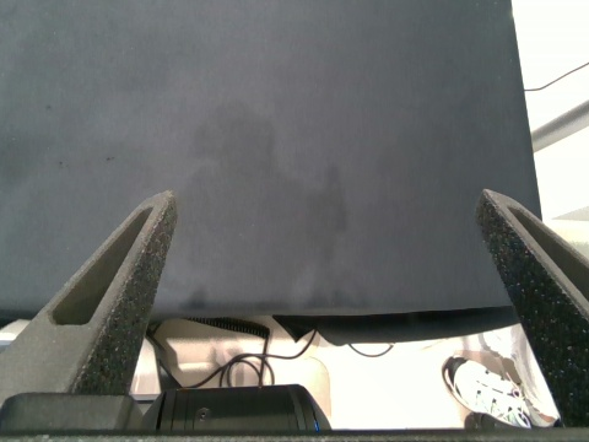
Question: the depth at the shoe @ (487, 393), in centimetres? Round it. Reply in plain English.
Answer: The shoe @ (487, 393) appears at a camera distance of 107 cm.

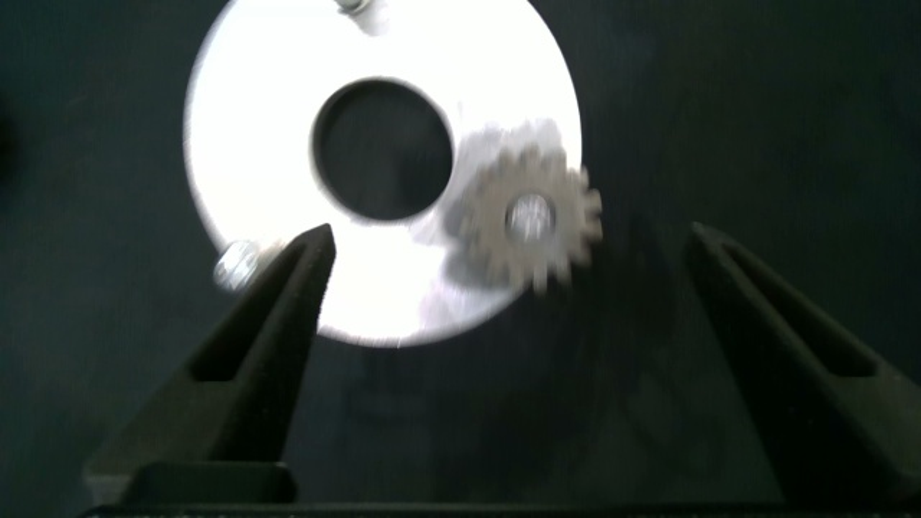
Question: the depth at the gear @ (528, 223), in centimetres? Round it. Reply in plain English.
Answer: The gear @ (528, 223) appears at a camera distance of 15 cm.

